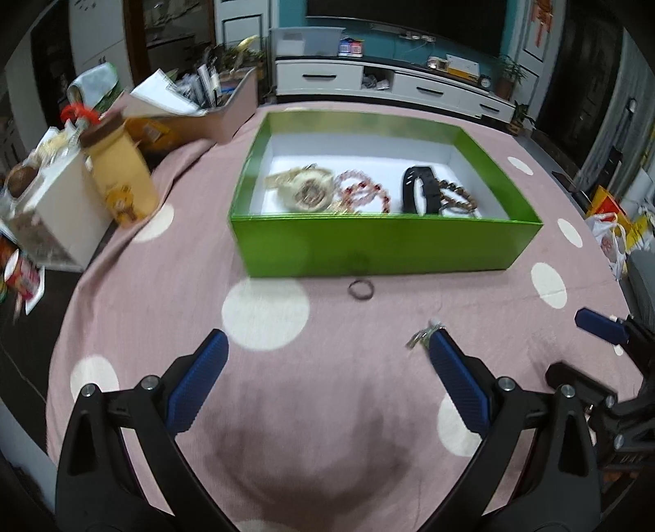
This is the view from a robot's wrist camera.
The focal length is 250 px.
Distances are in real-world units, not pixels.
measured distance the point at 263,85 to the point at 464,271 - 197.5 cm
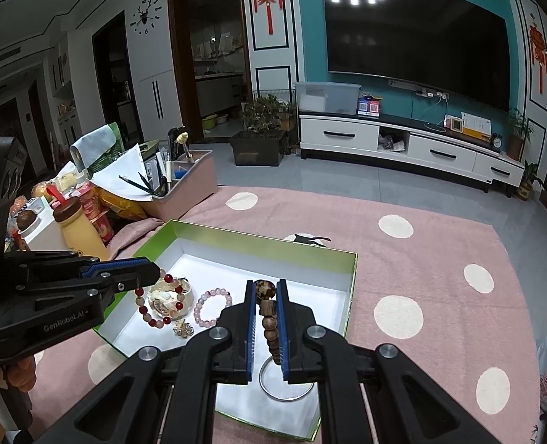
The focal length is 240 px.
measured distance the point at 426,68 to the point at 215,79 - 270.2 cm
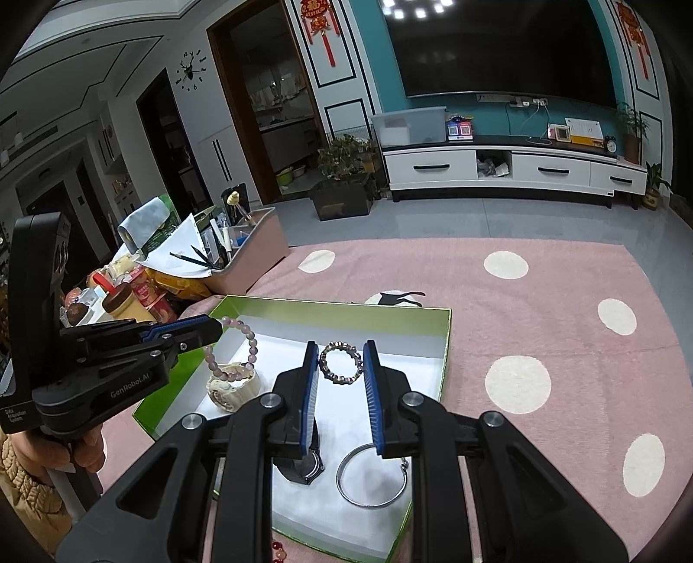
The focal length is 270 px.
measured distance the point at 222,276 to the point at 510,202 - 169.0 cm
